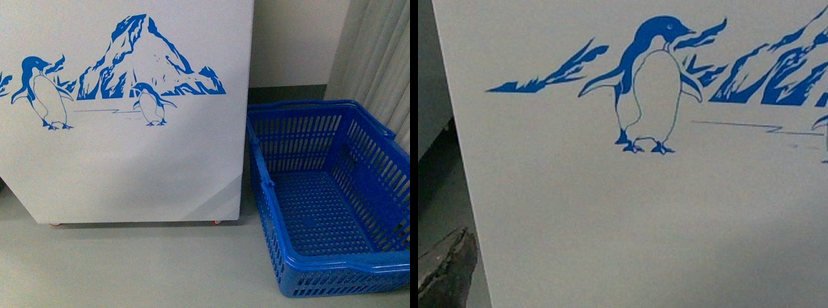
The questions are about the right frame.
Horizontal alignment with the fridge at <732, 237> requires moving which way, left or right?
Right

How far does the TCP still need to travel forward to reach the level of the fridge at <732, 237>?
12.1 inches

